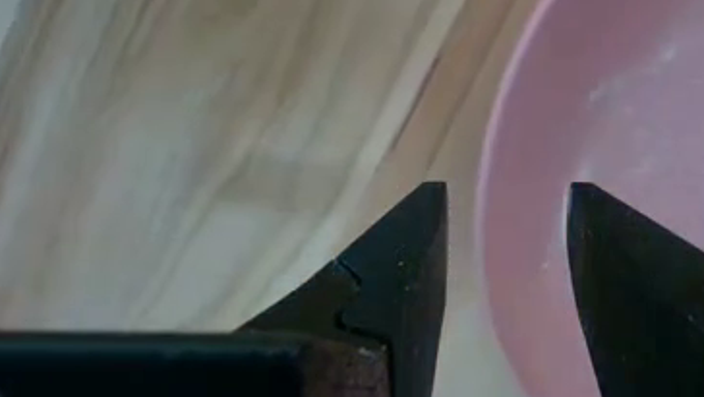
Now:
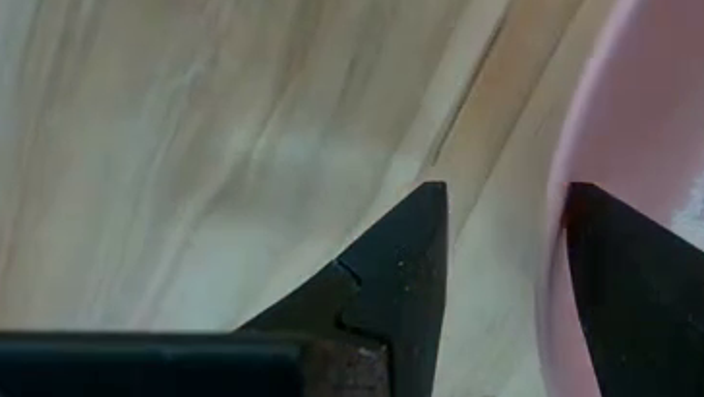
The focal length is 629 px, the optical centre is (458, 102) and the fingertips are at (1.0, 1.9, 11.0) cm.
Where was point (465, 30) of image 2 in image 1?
[414, 58]
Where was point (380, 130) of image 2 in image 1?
[351, 134]
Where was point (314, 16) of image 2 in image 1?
[307, 47]
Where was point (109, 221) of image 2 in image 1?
[138, 204]
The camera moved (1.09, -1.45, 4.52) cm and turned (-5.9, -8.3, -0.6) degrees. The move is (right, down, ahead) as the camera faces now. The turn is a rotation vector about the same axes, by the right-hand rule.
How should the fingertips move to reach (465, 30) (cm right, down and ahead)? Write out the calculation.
In image 1: (414, 58)
Lens distortion: small
Without the rotation = (414, 58) rotated by (5.9, 8.3, 0.6) degrees = (506, -8)
Parallax in x = 506 - 465 = 41 px
Pixels from centre = 506 - 458 = 48 px
Depth = (focal length * move right - pixels from centre * move ahead) / parallax = (629 * 1.09 - 48 * 4.52) / 41 = (685.61 - 216.96) / 41 = 468.65 / 41 = 11.4 cm
Right of the camera = (x - centre x) * depth / focal length = (465 - 458) * 11.4 / 629 = 0.1 cm
Down from the camera = (y - centre y) * depth / focal length = (30 - 102) * 11.4 / 629 = -1.3 cm
Offset = (right, down, depth) - fingertips = (0.1, -1.3, 11.4) - (1.0, 1.9, 11.0) = (-0.9, -3.2, 0.4) cm
Between the fingers? no
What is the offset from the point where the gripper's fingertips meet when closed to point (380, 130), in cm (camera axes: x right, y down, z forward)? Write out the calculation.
In image 1: (351, 134)
Lens distortion: small
Without the rotation = (351, 134) rotated by (5.9, 8.3, 0.6) degrees = (443, 68)
Parallax in x = 443 - 380 = 63 px
Pixels from centre = 443 - 458 = -15 px
Depth = (focal length * move right - pixels from centre * move ahead) / parallax = (629 * 1.09 - (-15) * 4.52) / 63 = (685.61 - (-67.8)) / 63 = 753.41 / 63 = 12.0 cm
Right of the camera = (x - centre x) * depth / focal length = (380 - 458) * 12.0 / 629 = -1.5 cm
Down from the camera = (y - centre y) * depth / focal length = (130 - 102) * 12.0 / 629 = 0.5 cm
Offset = (right, down, depth) - fingertips = (-1.5, 0.5, 12.0) - (1.0, 1.9, 11.0) = (-2.5, -1.4, 1.0) cm
Between the fingers? maybe
